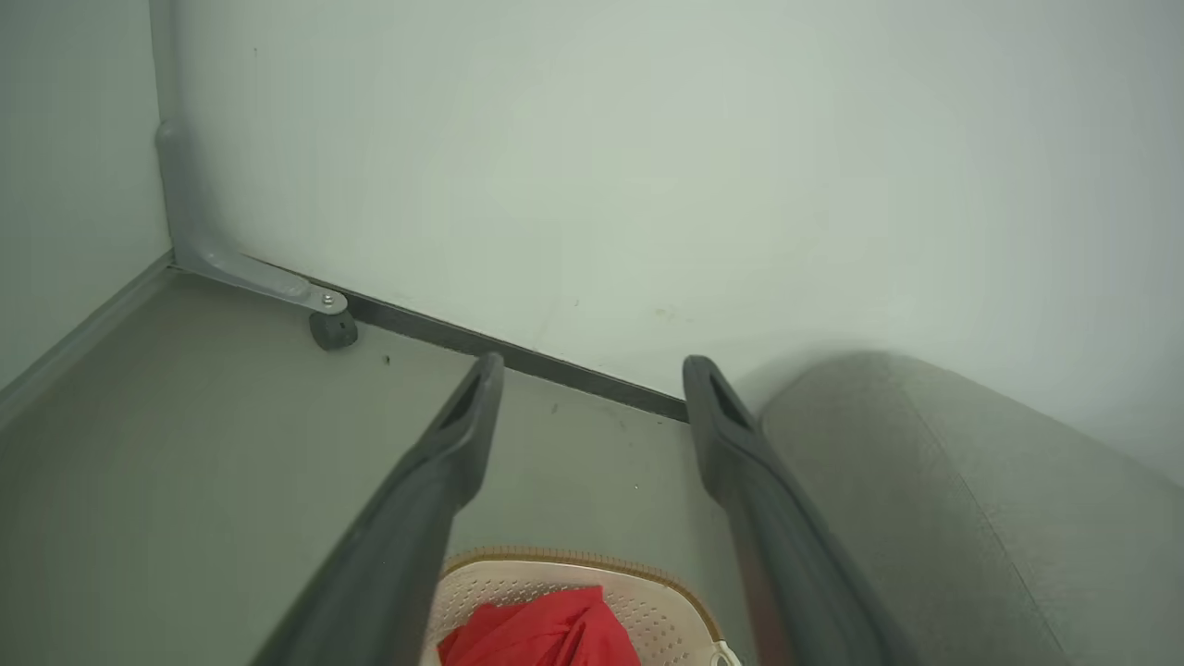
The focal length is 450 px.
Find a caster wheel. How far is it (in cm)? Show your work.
Position in the image: (335, 329)
Opposite edges: (311, 332), (357, 329)
Size in pixels = sqrt((357 - 311)^2 + (332 - 329)^2) = 46 px
Actual size: about 6.0 cm
Distance from the camera = focal length * actual size / size in pixels = 450 * 6.0 / 46 = 58.7 cm
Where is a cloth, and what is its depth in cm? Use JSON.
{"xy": [561, 630], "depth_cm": 39.4}
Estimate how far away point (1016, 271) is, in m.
0.617
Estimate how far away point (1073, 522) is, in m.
0.459
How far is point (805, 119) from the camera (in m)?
0.497
